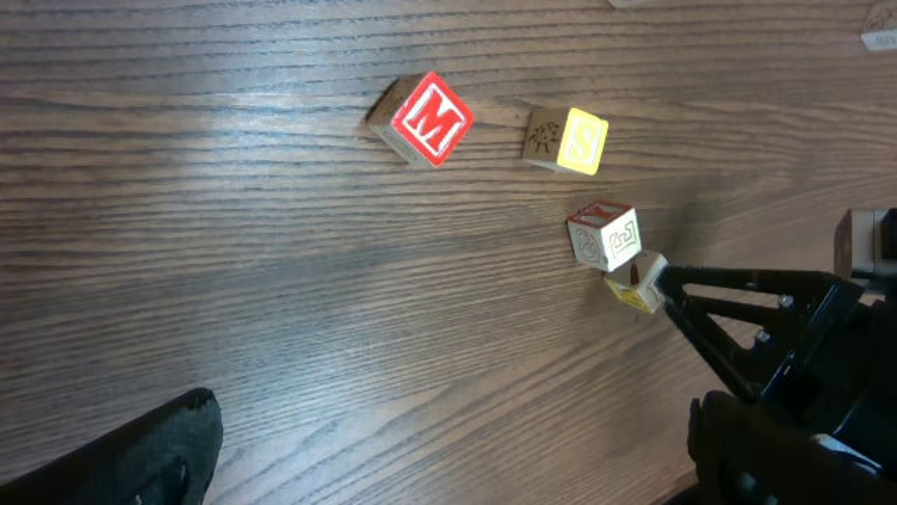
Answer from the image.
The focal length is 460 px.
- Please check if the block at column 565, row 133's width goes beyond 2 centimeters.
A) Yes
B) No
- A
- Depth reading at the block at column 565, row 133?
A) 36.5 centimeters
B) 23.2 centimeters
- B
